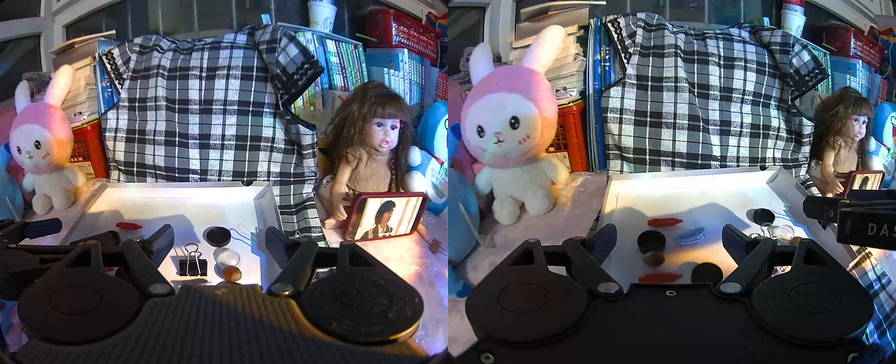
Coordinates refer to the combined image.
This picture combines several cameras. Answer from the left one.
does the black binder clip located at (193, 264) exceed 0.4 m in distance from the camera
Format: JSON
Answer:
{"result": false}
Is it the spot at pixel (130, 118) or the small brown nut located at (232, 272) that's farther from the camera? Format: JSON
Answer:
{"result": "spot at pixel (130, 118)"}
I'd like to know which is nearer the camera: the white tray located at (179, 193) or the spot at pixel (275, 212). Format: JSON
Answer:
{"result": "spot at pixel (275, 212)"}
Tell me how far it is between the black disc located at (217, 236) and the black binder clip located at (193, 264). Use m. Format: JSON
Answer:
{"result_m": 0.059}
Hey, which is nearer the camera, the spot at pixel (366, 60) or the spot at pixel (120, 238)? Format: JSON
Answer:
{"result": "spot at pixel (120, 238)"}
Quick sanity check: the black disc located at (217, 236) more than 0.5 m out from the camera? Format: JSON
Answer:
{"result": false}
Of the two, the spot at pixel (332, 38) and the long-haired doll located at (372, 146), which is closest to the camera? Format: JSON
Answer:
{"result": "long-haired doll located at (372, 146)"}
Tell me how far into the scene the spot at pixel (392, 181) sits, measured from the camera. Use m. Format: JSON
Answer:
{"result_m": 0.280}
